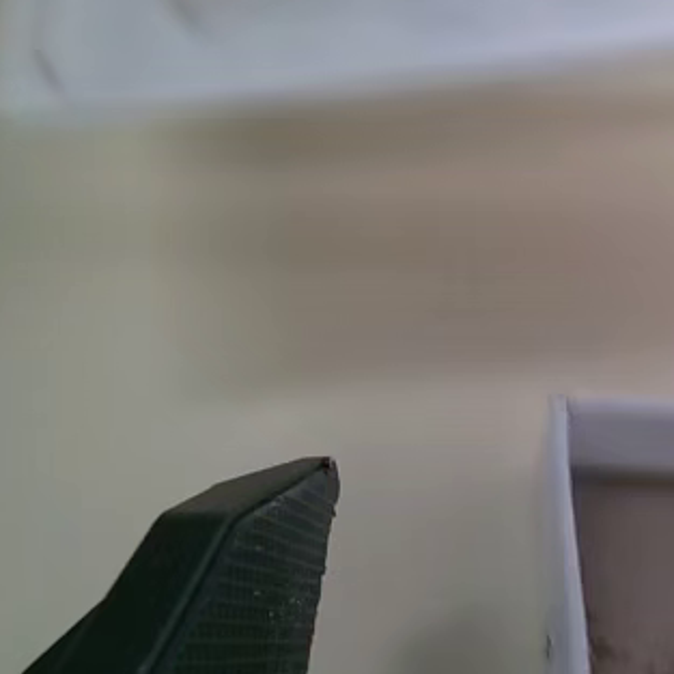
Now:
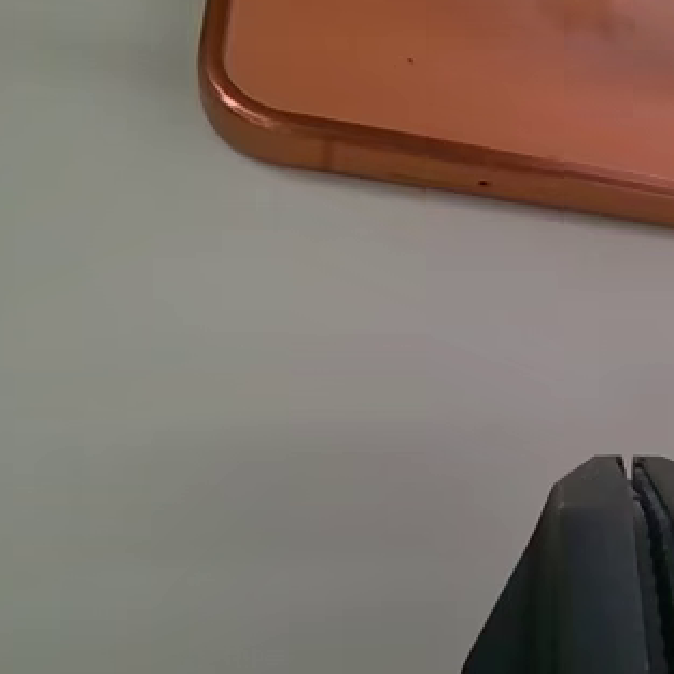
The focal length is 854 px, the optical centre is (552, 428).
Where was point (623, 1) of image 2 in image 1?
out of view
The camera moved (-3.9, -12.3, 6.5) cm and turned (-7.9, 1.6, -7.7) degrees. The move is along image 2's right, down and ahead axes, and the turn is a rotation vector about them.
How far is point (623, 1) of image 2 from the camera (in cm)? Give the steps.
Same point in image 1: out of view, so can't triangulate
Estimated depth ≈ 16.2 cm
